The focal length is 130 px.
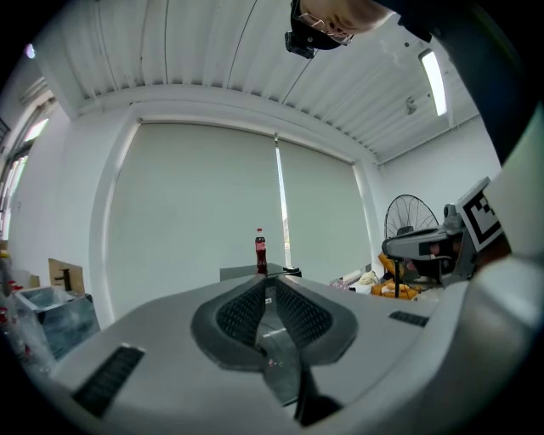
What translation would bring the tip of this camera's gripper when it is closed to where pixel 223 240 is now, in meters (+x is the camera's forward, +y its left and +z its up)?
(0.918, 0.409, -0.151)

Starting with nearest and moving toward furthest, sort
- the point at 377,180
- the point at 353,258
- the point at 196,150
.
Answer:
the point at 196,150, the point at 353,258, the point at 377,180

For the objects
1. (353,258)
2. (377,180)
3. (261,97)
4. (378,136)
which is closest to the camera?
(261,97)

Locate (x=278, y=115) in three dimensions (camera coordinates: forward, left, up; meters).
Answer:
(1.336, -0.080, 1.237)

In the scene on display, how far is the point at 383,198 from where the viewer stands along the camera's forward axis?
2197 millimetres

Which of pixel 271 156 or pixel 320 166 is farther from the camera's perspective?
pixel 320 166

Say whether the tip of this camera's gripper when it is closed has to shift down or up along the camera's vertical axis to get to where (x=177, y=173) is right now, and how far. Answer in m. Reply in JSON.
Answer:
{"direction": "up", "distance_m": 0.430}

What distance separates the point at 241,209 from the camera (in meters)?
1.149

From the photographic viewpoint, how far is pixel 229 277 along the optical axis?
53.8 cm

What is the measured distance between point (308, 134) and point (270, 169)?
0.830 metres

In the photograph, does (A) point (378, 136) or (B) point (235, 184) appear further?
(A) point (378, 136)

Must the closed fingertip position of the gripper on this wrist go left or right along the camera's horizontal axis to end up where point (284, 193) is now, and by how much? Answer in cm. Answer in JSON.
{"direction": "right", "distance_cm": 12.8}

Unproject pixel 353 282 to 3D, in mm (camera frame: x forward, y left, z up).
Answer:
(1609, -1220, -1006)

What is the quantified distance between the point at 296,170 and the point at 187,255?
1456mm

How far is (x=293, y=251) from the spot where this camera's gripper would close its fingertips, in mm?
1215

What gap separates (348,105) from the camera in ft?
4.484

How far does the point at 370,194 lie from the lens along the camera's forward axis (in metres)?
1.964

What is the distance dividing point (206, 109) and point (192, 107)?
5.93 inches

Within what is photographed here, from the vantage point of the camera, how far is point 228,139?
1.246 meters

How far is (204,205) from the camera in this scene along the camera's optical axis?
3.343 feet

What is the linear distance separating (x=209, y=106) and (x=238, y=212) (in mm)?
1204

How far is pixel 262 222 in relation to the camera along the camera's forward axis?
120.3cm

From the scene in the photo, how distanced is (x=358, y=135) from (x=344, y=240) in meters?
1.989

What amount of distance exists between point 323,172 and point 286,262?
1350 millimetres

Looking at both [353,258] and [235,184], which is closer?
[235,184]

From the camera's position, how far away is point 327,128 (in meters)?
1.679

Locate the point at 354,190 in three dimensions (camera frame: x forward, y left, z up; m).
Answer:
(2.011, -1.445, 0.440)
